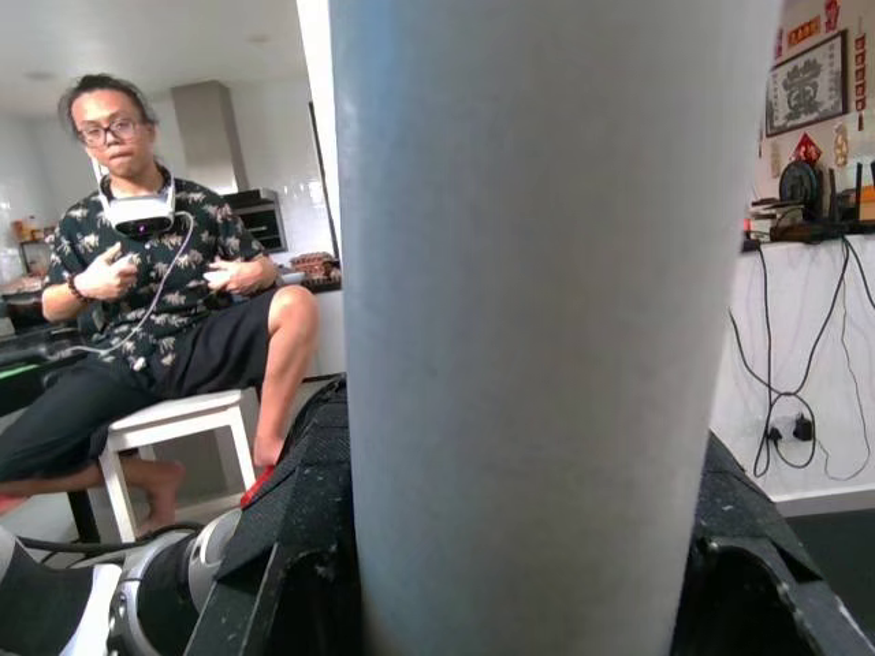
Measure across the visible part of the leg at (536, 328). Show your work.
Real span: about 3.9 cm
Endpoints: (346, 328), (723, 328)
Apparent span = 723 - 346 = 377 px
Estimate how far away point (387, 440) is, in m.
0.055
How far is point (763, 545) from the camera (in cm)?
6.0
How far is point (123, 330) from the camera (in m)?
1.390
